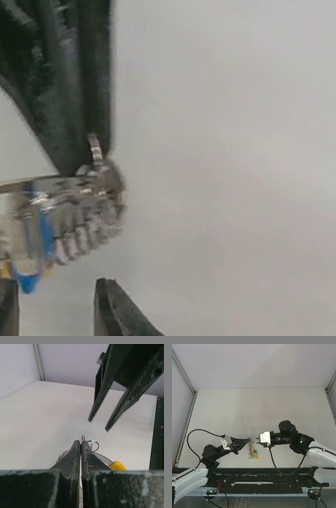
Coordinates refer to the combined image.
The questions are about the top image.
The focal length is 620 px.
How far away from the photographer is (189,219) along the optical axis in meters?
0.450

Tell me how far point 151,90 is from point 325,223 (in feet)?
0.603

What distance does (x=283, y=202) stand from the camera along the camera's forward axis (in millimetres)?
512

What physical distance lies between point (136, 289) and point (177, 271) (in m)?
0.038

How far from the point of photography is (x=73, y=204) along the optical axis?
0.164 m

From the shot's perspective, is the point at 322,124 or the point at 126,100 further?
the point at 322,124

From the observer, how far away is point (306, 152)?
54.8 centimetres

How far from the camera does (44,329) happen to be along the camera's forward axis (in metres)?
0.355

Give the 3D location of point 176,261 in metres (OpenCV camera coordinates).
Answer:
(0.005, 0.065, 0.430)

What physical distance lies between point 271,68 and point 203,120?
104 millimetres

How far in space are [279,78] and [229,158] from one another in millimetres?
109

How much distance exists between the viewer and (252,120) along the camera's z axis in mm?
526

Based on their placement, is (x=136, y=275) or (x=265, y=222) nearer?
(x=136, y=275)

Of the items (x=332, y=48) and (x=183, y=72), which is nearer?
(x=183, y=72)

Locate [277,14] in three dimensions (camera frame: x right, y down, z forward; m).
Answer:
(0.096, -0.137, 0.597)

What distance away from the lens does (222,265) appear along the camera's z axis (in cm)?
45.2

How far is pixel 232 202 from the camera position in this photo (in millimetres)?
480
